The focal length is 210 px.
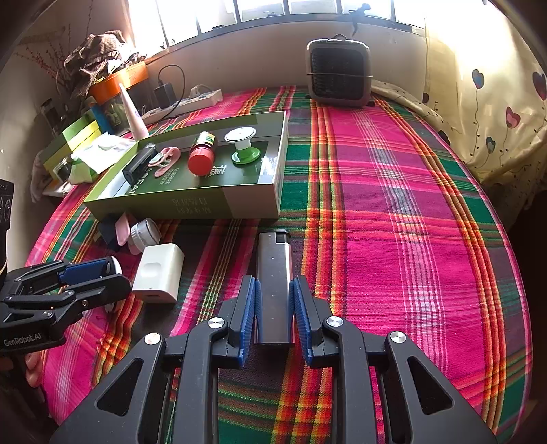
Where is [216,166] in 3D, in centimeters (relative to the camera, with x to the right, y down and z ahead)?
(-6.4, -7.3, 22.9)

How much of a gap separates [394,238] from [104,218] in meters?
0.30

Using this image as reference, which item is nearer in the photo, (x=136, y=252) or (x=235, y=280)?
(x=235, y=280)

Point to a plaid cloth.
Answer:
[392,212]

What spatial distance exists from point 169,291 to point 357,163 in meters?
0.21

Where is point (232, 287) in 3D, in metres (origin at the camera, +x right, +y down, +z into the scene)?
(-0.026, 0.039, 0.135)

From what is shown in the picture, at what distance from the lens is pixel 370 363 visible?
0.205 feet

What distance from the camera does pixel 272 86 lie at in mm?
499

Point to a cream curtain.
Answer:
[495, 113]

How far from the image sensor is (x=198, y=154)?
198 millimetres

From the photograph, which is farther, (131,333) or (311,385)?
(131,333)

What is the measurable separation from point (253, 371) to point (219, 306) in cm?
4.8

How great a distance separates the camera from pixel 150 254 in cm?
13.6

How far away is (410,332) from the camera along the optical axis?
0.312ft

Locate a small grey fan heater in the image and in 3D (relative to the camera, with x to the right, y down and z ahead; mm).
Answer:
(339, 70), at (115, -272, 271)

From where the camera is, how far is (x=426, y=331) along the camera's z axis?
0.09 metres

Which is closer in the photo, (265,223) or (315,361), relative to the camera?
(315,361)

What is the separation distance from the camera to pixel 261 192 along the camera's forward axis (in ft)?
0.48

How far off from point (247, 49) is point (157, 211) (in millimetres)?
553

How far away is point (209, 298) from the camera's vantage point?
13.1 centimetres
